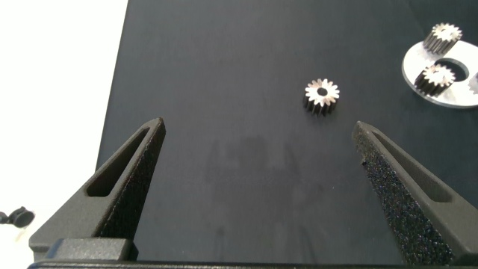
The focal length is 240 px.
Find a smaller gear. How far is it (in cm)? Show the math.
Pixel: (435, 79)
Opposite edges: (424, 70), (444, 90)
Span in pixels = √((444 - 424)² + (90 - 70)²) = 28 px
Actual span ≈ 4.1 cm
Depth = focal length · actual span / span in pixels = 240 · 4.1 / 28 = 35.1 cm
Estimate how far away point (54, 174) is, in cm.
38.2
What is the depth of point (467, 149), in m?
0.34
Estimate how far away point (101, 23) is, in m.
0.55
